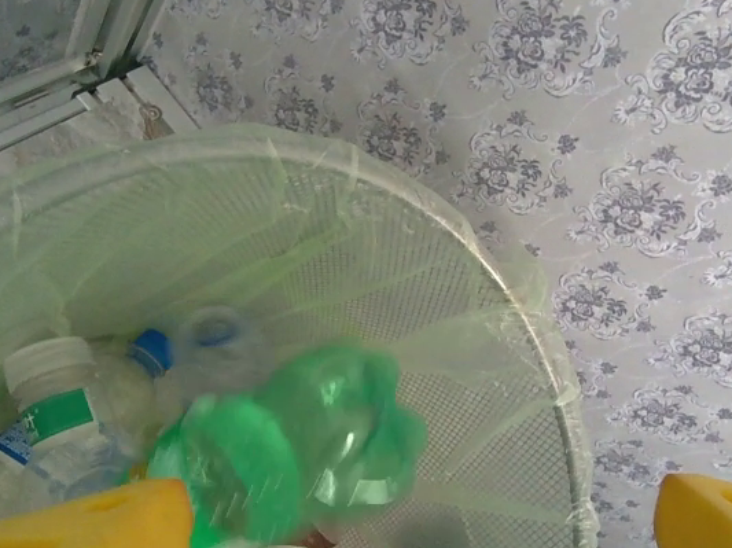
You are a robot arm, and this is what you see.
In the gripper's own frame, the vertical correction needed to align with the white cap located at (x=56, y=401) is 7.5cm down.
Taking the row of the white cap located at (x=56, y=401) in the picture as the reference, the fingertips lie below it.
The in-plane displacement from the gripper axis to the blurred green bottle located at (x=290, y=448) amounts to 5.5cm to the left and 8.1cm down.
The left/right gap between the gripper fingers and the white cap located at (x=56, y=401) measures 16.7cm to the left.
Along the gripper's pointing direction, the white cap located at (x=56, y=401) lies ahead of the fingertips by 13.2cm.
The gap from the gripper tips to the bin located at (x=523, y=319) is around 15.5cm.
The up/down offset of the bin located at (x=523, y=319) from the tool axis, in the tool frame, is 3.7cm down.
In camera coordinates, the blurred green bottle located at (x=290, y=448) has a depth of 22.8cm.
